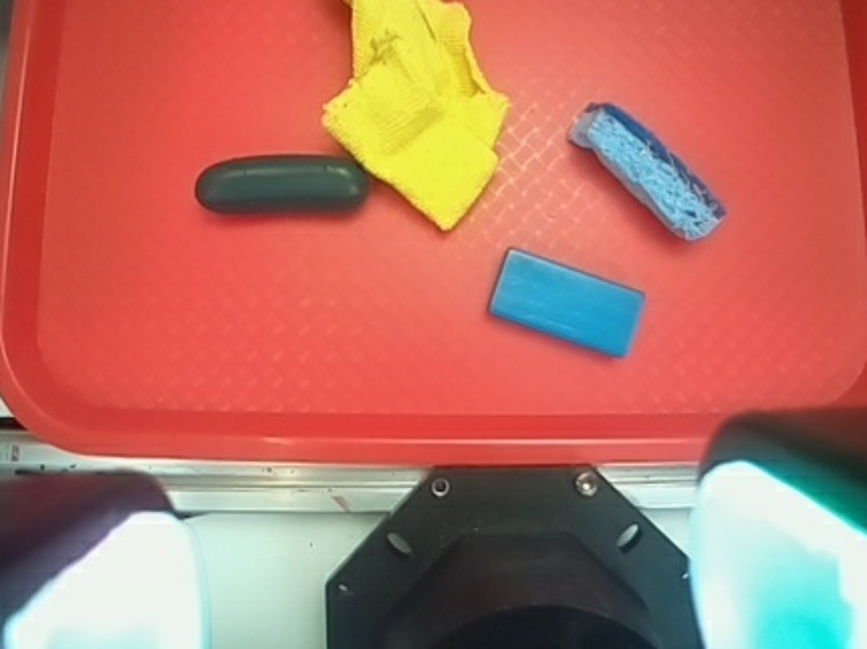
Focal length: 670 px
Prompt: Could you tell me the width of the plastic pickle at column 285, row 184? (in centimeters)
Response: The plastic pickle at column 285, row 184: about 2.5 cm.

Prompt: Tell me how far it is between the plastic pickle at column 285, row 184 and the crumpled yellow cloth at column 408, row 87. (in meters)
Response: I get 0.067 m.

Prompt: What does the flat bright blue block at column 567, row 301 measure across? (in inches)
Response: Probably around 1.2 in.

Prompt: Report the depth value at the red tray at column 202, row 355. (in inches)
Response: Its depth is about 11.2 in.

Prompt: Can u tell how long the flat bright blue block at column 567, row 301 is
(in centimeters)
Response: Somewhere around 6.3 cm.

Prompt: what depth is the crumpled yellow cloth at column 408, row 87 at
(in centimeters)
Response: The crumpled yellow cloth at column 408, row 87 sits about 25.5 cm away.

